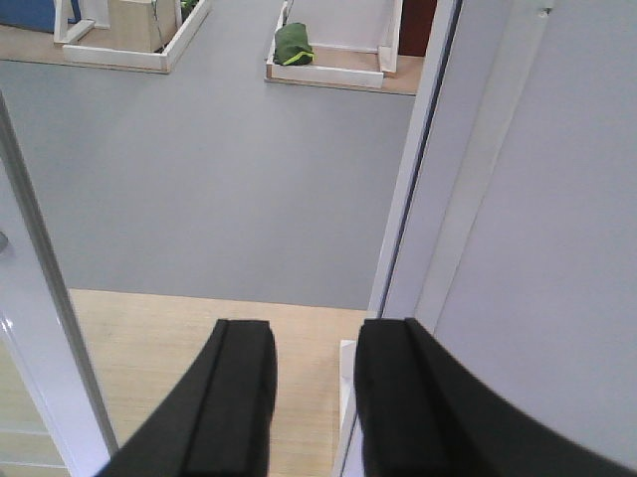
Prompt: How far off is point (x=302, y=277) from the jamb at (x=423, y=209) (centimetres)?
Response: about 111.0 cm

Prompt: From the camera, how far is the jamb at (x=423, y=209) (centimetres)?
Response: about 43.3 cm

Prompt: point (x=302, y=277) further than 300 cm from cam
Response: nope

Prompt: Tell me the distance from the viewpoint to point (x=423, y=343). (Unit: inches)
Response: about 3.9 in

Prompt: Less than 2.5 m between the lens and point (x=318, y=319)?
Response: yep

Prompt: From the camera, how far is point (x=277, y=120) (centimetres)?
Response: about 230.2 cm

